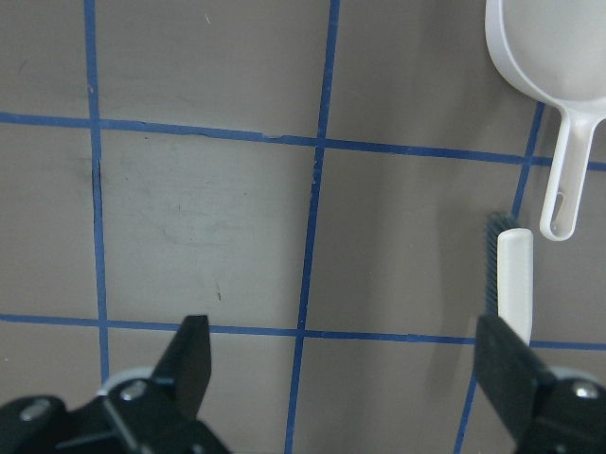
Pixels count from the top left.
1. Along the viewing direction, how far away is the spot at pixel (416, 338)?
564 mm
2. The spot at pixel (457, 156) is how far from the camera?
499 mm
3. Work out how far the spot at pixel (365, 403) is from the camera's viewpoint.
588 mm
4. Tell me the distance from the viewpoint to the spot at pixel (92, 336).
530 mm
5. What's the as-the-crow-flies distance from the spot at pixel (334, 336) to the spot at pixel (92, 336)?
293 mm
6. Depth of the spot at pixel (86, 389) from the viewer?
551 mm
